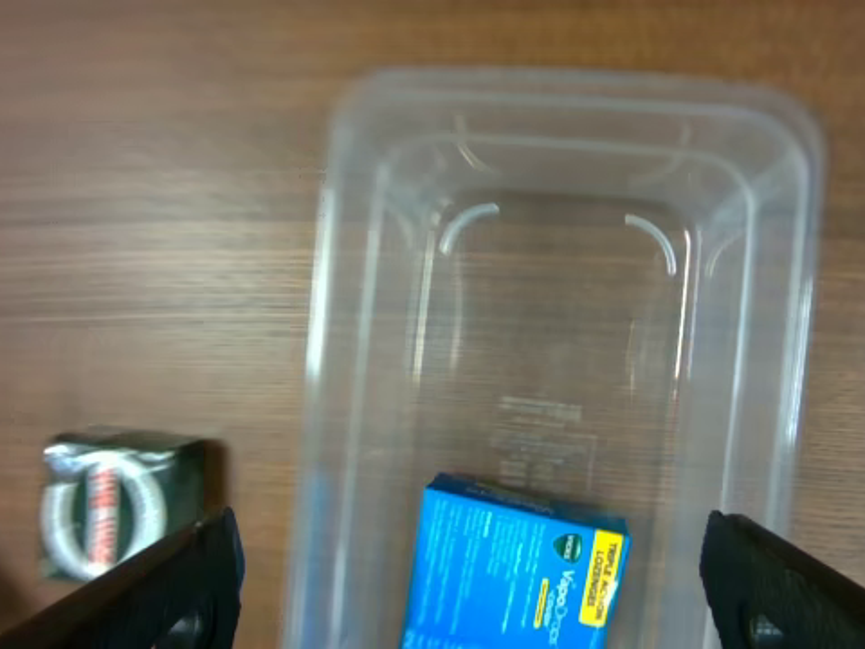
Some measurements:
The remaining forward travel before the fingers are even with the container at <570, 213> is 17.6 centimeters.
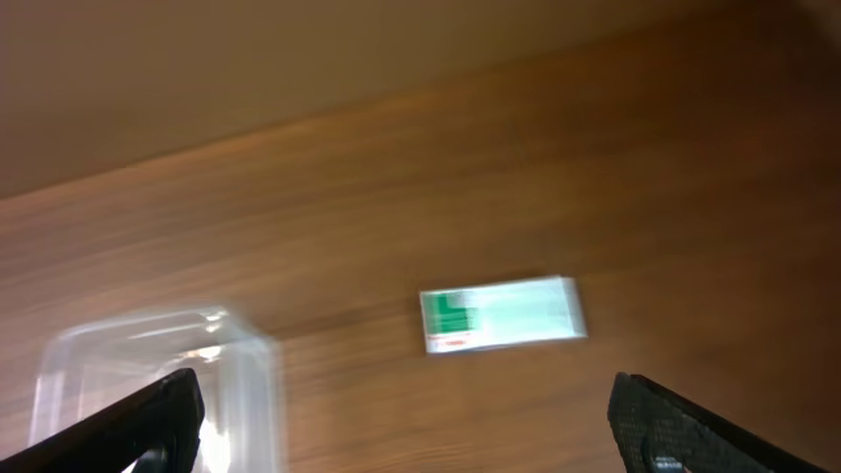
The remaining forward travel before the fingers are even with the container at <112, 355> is 22.9 centimeters.
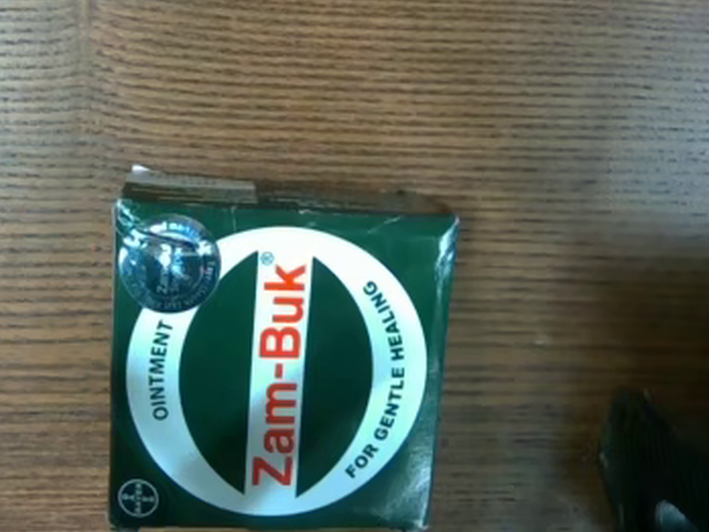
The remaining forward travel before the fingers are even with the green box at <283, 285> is 3.1 centimeters.
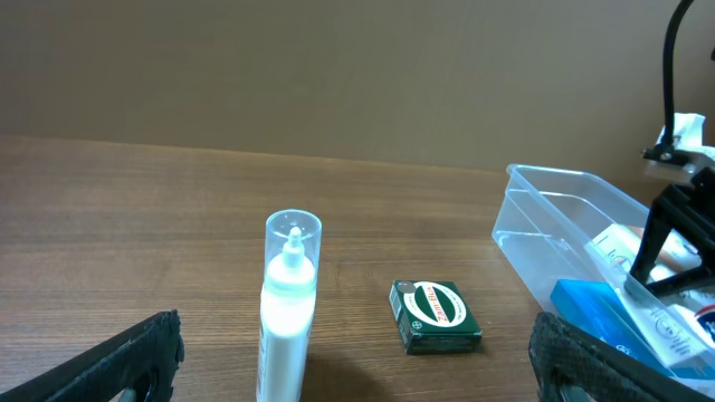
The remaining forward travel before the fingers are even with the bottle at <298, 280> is 7.4 centimeters.
